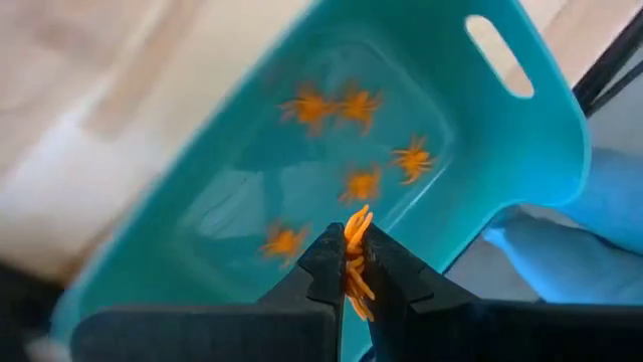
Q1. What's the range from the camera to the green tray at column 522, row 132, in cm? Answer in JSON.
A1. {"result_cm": 16.5}

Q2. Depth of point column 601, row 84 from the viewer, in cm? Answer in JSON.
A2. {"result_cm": 23.7}

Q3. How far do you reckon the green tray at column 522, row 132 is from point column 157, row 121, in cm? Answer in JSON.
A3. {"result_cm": 18.9}

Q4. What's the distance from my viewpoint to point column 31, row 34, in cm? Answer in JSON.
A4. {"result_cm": 14.6}

